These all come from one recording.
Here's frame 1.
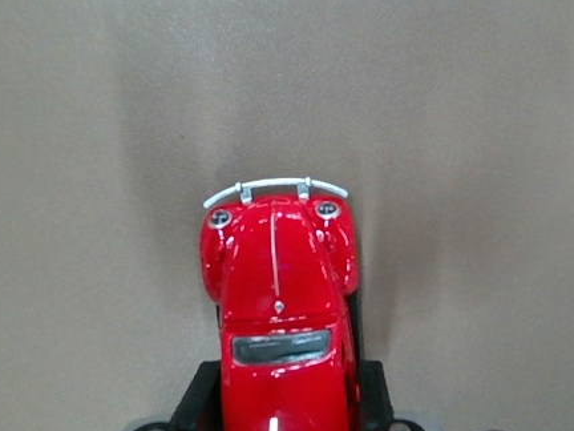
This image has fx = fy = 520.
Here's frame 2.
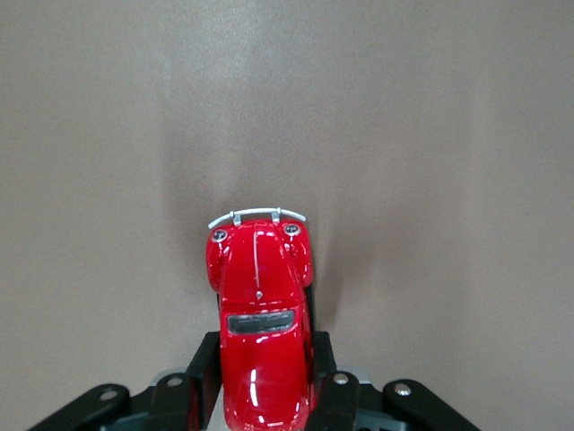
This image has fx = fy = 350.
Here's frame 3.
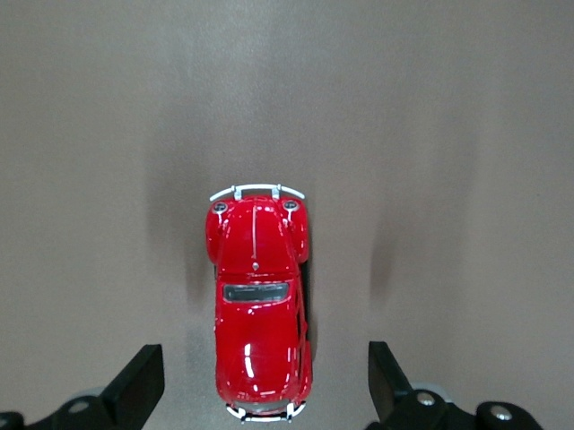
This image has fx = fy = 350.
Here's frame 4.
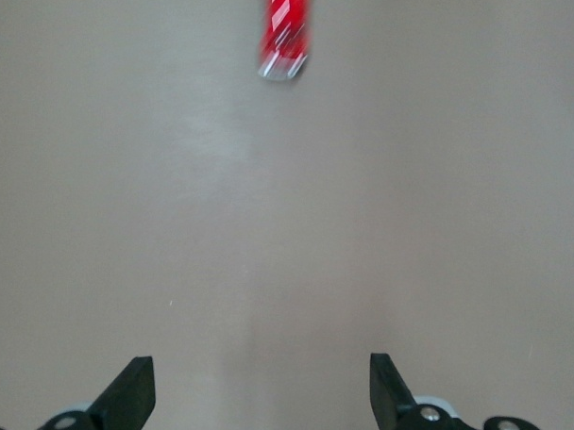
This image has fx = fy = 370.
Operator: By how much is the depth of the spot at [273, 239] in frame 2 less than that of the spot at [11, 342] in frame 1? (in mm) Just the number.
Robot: 37
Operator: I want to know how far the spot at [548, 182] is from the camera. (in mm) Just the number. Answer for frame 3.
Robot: 168
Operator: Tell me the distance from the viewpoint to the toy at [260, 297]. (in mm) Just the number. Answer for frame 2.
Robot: 135
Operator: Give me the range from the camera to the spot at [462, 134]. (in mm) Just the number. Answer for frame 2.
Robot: 159
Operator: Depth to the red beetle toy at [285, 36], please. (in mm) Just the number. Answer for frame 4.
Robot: 382
